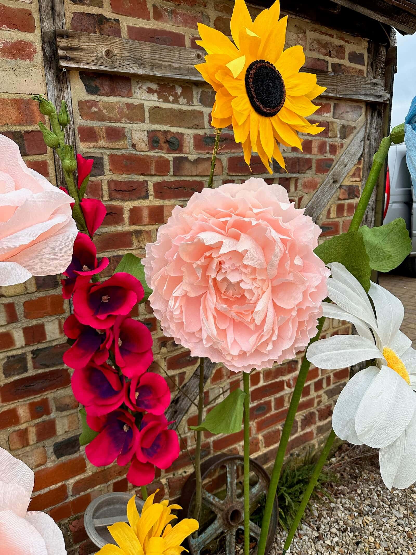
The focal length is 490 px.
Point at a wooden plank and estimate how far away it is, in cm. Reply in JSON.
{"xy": [179, 63], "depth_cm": 165.5}
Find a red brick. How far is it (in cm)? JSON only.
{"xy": [111, 111], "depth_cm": 158.3}
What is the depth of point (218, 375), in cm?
204.8
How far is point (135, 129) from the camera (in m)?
1.64
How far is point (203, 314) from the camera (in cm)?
80.1
